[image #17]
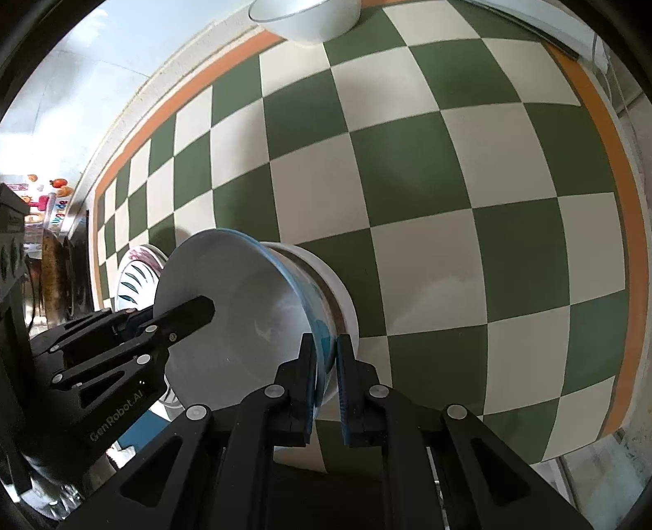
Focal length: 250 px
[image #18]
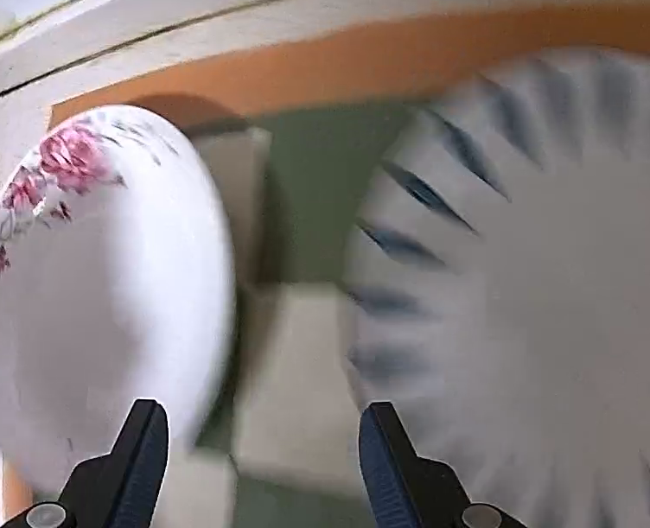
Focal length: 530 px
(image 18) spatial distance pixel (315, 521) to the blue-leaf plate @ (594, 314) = 135 millimetres.
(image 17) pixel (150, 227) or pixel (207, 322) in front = Pixel (207, 322).
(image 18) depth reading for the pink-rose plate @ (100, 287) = 271 millimetres.
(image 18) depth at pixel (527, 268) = 189 millimetres.
